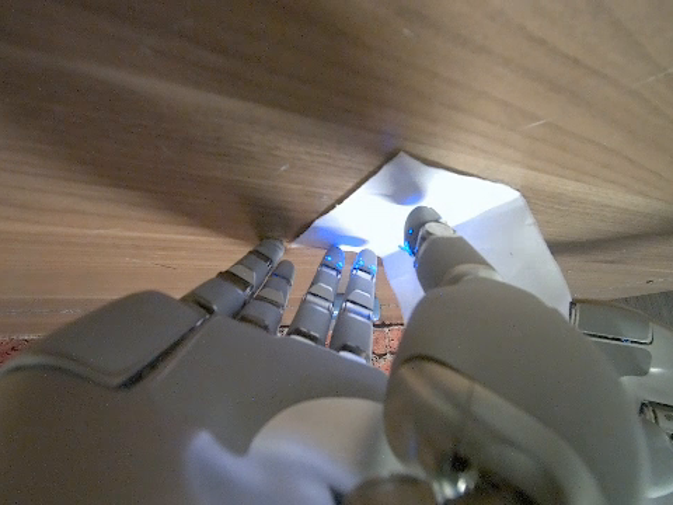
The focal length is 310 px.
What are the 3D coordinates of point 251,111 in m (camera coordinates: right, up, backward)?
(-0.025, 0.038, -0.091)

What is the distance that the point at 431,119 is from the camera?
10.1 cm

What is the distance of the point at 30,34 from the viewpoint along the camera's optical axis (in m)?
0.064

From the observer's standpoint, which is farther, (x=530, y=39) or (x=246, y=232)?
(x=246, y=232)

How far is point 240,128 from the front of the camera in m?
0.096

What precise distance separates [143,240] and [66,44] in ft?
0.394

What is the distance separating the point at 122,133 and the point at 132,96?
0.68 inches

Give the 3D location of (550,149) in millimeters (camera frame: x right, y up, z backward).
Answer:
(82, 37, -124)

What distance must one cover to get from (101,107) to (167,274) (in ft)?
0.577

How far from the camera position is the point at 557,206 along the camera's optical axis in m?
0.180

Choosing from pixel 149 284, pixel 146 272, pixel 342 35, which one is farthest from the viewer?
pixel 149 284

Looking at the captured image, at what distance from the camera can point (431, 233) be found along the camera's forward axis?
0.371ft

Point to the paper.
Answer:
[470, 230]

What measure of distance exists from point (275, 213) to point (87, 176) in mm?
74

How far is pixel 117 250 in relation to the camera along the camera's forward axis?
181 mm

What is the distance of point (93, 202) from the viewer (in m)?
0.129

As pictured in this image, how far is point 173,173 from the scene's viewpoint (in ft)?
0.378

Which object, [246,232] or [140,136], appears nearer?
[140,136]
